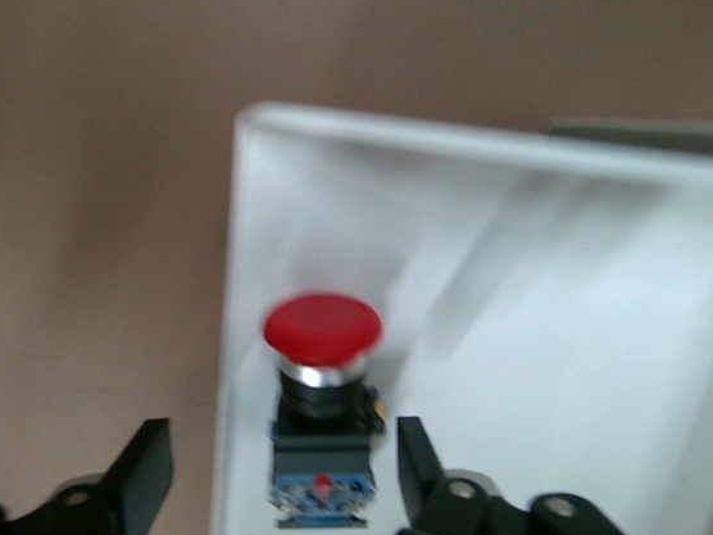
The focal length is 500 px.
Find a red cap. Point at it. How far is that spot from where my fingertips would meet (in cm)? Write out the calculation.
Where the fingertips would meet: pixel (283, 435), depth ≈ 16.4 cm
Red cap: pixel (317, 329), depth ≈ 22.2 cm
Forward = object depth − fingertip depth = 22.2 − 16.4 = 5.8 cm
Right of the fingertips ≈ 1.1 cm
Down from the fingertips ≈ -2.7 cm
Total distance = √(forward² + right² + down²) = √(5.8² + 1.1² + (-2.7)²) = 6.5 cm
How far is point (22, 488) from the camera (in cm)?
38.4
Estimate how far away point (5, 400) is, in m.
0.36
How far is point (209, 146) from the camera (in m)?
0.30
